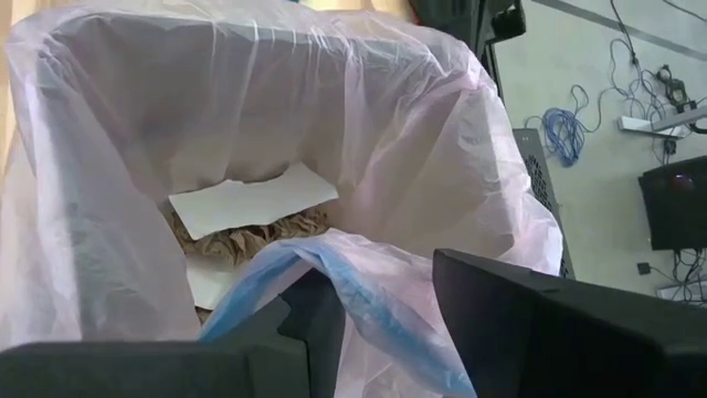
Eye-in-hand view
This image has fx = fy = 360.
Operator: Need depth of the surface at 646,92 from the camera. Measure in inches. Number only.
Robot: 96.6
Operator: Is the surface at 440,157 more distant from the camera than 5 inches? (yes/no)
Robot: Yes
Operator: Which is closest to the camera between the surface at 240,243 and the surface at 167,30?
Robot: surface at 167,30
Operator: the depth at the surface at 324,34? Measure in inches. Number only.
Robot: 7.1
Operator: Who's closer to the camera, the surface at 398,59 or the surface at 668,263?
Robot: surface at 398,59
